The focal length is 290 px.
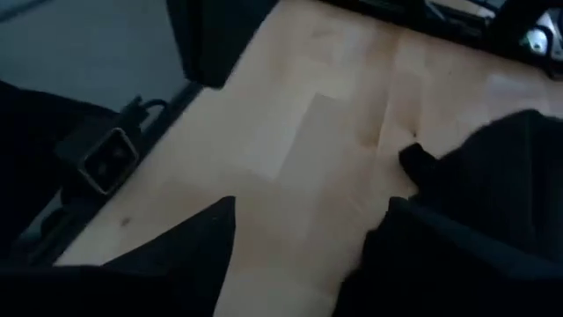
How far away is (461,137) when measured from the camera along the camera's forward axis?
0.328 metres

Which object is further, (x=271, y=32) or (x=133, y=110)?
(x=271, y=32)

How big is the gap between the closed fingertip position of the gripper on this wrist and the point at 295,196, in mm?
151

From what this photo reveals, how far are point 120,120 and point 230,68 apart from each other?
0.150 meters

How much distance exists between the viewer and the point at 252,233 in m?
0.235

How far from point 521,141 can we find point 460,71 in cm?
27.4

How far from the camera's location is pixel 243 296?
0.207 meters

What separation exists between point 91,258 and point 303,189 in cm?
17.6

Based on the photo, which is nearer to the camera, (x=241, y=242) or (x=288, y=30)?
(x=241, y=242)

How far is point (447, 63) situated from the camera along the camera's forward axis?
0.411m

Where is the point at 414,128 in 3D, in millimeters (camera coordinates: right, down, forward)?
(151, -37, 328)

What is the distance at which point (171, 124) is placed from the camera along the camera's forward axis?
0.291 meters

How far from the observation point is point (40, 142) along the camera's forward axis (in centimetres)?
26.4

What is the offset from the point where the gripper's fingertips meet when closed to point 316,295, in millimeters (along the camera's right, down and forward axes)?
(14, 83, 104)

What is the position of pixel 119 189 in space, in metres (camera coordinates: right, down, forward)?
(-0.142, 0.025, 0.244)

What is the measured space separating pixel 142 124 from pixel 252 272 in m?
0.180

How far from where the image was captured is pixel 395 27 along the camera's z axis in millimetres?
450

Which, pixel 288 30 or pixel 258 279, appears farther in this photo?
pixel 288 30

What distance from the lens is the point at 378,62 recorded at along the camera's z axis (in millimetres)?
391

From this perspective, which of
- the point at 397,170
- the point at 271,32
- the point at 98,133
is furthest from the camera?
the point at 271,32

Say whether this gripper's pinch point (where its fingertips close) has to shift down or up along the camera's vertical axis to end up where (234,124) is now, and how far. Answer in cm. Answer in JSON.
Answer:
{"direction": "up", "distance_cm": 5.6}

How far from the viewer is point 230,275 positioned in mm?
214

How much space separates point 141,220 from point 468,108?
0.390 metres

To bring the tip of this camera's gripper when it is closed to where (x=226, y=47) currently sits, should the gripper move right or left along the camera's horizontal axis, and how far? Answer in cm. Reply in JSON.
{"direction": "left", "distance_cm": 3.6}

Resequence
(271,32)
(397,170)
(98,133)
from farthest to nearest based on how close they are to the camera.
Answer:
(271,32) > (397,170) > (98,133)

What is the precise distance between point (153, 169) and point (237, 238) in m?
0.102

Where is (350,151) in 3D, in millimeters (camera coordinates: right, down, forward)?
(69, -9, 297)
